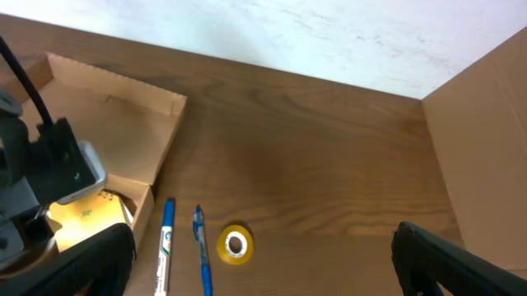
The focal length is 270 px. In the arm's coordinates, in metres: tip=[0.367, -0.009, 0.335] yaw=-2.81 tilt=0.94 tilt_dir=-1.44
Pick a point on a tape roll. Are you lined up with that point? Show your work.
Tape roll: at (233, 257)
Spot straight below the gripper: (197, 276)
Gap right in the image ≈ 0.048 m
Gap up in the image ≈ 0.026 m
Image right, in the arm's axes = (cos(yaw), sin(yaw)) = (cos(-2.81), sin(-2.81)) = (-0.946, -0.326)
Image up, in the arm's axes = (-sin(yaw), cos(yaw)) = (0.326, -0.946)
Move = gap right × image right + gap up × image up = 0.048 × (-0.946, -0.326) + 0.026 × (0.326, -0.946) = (-0.037, -0.040) m
Target = tip + move = (0.367, -0.009) + (-0.037, -0.040) = (0.330, -0.049) m
Length of the move = √((-0.037)² + (-0.040)²) = 0.054 m
Lined up (within 0.02 m)? 0.054 ≥ 0.02, so no
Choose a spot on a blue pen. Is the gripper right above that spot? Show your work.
Blue pen: at (198, 224)
Spot straight below the gripper: (197, 276)
Gap right in the image ≈ -0.008 m
Gap up in the image ≈ 0.072 m
Image right, in the arm's axes = (cos(yaw), sin(yaw)) = (cos(-2.81), sin(-2.81)) = (-0.946, -0.326)
Image up, in the arm's axes = (-sin(yaw), cos(yaw)) = (0.326, -0.946)
Move = gap right × image right + gap up × image up = -0.008 × (-0.946, -0.326) + 0.072 × (0.326, -0.946) = (0.031, -0.066) m
Target = tip + move = (0.367, -0.009) + (0.031, -0.066) = (0.398, -0.075) m
Length of the move = √(0.031² + (-0.066)²) = 0.073 m
Lined up (within 0.02 m)? 0.073 ≥ 0.02, so no
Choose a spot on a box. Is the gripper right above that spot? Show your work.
Box: at (123, 113)
Spot straight below the gripper: (197, 276)
Gap right in the image ≈ -0.145 m
Gap up in the image ≈ 0.227 m
Image right, in the arm's axes = (cos(yaw), sin(yaw)) = (cos(-2.81), sin(-2.81)) = (-0.946, -0.326)
Image up, in the arm's axes = (-sin(yaw), cos(yaw)) = (0.326, -0.946)
Move = gap right × image right + gap up × image up = -0.145 × (-0.946, -0.326) + 0.227 × (0.326, -0.946) = (0.211, -0.167) m
Target = tip + move = (0.367, -0.009) + (0.211, -0.167) = (0.578, -0.176) m
Length of the move = √(0.211² + (-0.167)²) = 0.269 m
Lined up (within 0.02 m)? 0.269 ≥ 0.02, so no
